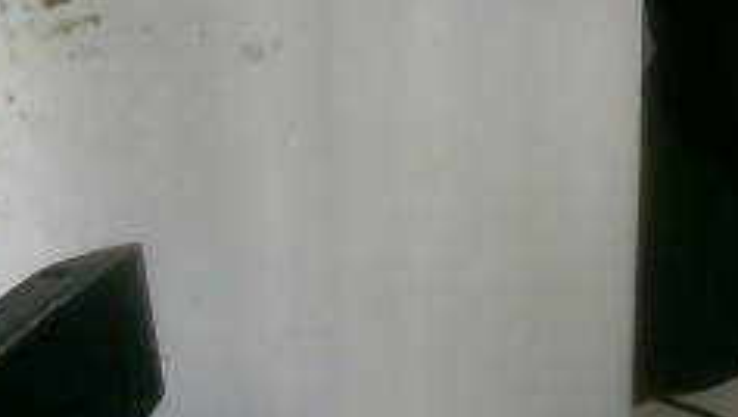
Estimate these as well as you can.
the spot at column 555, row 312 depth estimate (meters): 0.310
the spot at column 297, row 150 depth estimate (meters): 0.295
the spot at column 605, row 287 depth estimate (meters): 0.307
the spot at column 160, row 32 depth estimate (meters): 0.286
